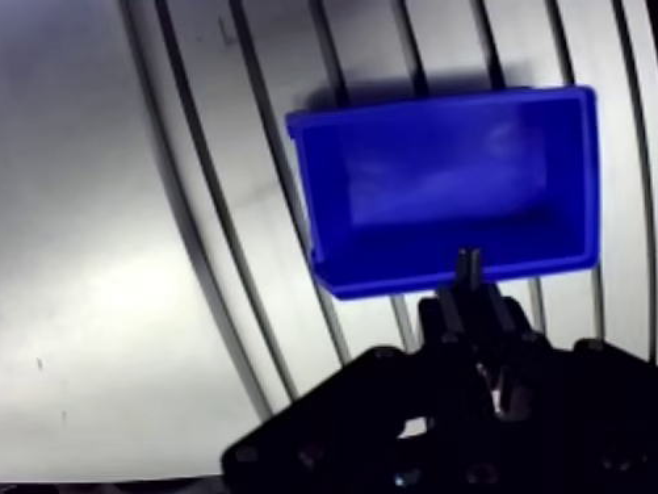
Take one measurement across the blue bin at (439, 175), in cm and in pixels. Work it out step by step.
Real span ≈ 16.8 cm
Edges: (308, 207), (598, 176)
Span in the image = √((598 − 308)² + (207 − 176)²) = 292 px
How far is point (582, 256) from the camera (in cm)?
27.4
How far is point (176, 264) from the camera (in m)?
0.335
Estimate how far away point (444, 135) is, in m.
0.318
